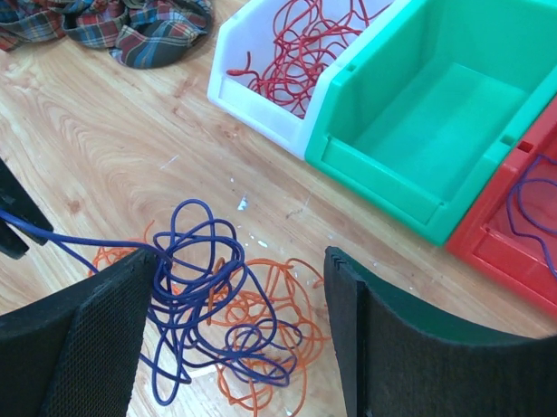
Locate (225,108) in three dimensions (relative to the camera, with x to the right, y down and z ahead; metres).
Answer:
(-0.048, -0.091, 0.352)

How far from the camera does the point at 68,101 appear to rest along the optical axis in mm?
448

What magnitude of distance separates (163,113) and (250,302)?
9.07 inches

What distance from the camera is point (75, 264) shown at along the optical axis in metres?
0.34

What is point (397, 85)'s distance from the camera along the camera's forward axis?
0.34 m

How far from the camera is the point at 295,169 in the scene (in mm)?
344

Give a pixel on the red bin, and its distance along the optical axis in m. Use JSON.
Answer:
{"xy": [527, 273], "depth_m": 0.235}

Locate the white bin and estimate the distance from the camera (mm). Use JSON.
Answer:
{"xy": [255, 113], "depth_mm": 333}

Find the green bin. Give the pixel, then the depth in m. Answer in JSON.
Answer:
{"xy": [455, 108], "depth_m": 0.339}

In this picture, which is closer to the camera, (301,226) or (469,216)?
(469,216)

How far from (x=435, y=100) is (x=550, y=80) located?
10.6cm

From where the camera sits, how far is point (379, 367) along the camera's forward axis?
8.5 centimetres

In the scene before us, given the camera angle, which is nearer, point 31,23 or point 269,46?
point 269,46

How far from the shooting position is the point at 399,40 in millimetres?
298

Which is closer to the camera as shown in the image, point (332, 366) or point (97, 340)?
point (97, 340)

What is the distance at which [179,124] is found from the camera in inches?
15.60

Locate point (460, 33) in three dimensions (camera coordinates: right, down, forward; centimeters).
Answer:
(15.2, -14.7, 33.2)

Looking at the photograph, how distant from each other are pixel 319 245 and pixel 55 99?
37.3cm

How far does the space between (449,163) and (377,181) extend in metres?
0.08

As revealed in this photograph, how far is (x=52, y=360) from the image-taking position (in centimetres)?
7.1
